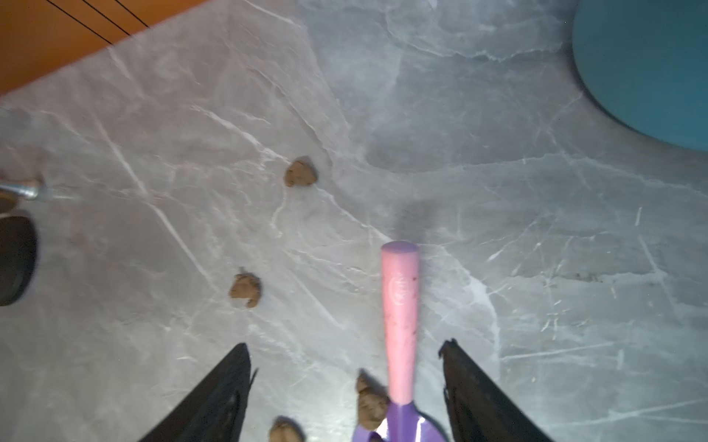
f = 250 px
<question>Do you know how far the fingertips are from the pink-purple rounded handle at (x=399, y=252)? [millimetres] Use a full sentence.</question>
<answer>The Euclidean distance from the gripper fingertips to the pink-purple rounded handle at (x=399, y=252) is 77 millimetres.</answer>
